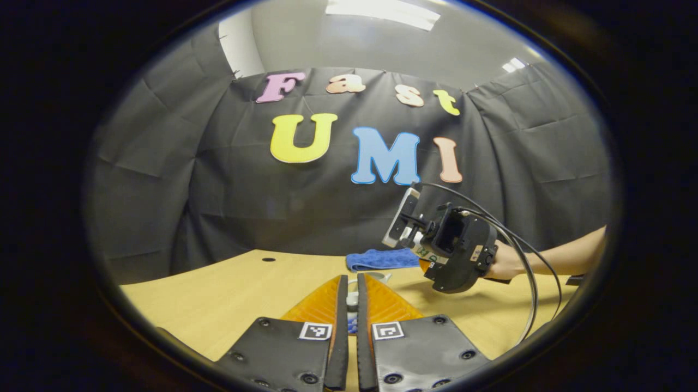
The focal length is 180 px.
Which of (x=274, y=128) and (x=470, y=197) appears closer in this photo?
(x=274, y=128)

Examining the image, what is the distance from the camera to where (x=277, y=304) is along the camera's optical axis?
293mm

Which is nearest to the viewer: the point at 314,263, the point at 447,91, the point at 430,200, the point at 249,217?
the point at 314,263

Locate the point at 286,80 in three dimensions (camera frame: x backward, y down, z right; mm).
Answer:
(-851, -907, -441)

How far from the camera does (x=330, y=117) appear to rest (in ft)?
2.712

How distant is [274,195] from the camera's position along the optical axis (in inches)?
29.72

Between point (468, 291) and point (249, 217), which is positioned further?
point (249, 217)

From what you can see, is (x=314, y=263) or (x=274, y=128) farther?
(x=274, y=128)

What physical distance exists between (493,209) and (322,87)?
1.395 meters

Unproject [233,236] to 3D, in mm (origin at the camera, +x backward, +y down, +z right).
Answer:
(-704, 204, -586)

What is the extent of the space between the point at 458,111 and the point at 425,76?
48.9 cm

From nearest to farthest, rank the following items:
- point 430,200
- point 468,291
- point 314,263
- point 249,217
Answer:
point 468,291 → point 314,263 → point 249,217 → point 430,200

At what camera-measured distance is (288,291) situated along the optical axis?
376mm

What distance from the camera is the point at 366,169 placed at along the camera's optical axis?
2.693 feet

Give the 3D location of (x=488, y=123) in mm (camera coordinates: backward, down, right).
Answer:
(-896, -647, 1022)

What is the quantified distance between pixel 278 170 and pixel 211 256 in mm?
608

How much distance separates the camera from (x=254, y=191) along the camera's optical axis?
0.734 meters

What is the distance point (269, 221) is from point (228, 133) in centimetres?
59.5

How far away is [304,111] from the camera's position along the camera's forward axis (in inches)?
32.19

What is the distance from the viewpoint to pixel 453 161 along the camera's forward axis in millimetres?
894

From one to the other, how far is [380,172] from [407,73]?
1.072m

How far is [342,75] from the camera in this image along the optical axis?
897 mm

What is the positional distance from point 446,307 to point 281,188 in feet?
2.606
